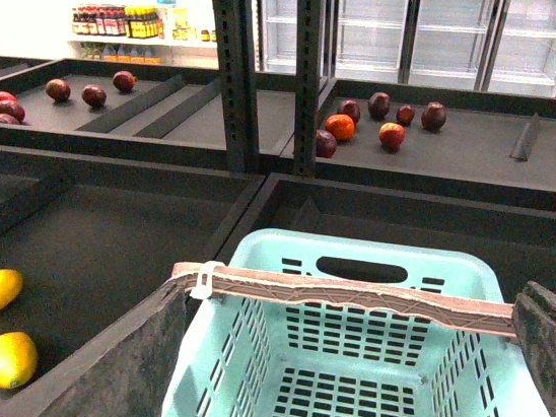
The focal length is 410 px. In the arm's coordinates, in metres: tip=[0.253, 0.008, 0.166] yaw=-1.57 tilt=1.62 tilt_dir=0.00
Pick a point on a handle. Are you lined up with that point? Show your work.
Handle: at (413, 305)
Going straight down, the gripper lands: below the image
Gap right in the image ≈ 0.055 m
Gap up in the image ≈ 0.104 m
Image right, in the arm's axes = (cos(yaw), sin(yaw)) = (cos(-1.57), sin(-1.57)) = (0.001, -1.000)
Image up, in the arm's axes = (-sin(yaw), cos(yaw)) = (1.000, 0.001)
Move = gap right * image right + gap up * image up = 0.055 * (0.001, -1.000) + 0.104 * (1.000, 0.001) = (0.104, -0.055) m
New position = tip + move = (0.253, 0.008) + (0.104, -0.055) = (0.357, -0.047) m
Distance to move = sqrt(0.104^2 + (-0.055)^2) = 0.118 m
Lined up (within 0.02 m)? 0.118 >= 0.02, so no
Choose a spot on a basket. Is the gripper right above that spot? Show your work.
Basket: at (433, 262)
Going straight down, the gripper lands: below the image
Gap right in the image ≈ 0.139 m
Gap up in the image ≈ 0.301 m
Image right, in the arm's axes = (cos(yaw), sin(yaw)) = (cos(-1.57), sin(-1.57)) = (0.001, -1.000)
Image up, in the arm's axes = (-sin(yaw), cos(yaw)) = (1.000, 0.001)
Move = gap right * image right + gap up * image up = 0.139 * (0.001, -1.000) + 0.301 * (1.000, 0.001) = (0.301, -0.139) m
New position = tip + move = (0.253, 0.008) + (0.301, -0.139) = (0.554, -0.131) m
Distance to move = sqrt(0.301^2 + (-0.139)^2) = 0.332 m
Lined up (within 0.02 m)? 0.332 >= 0.02, so no
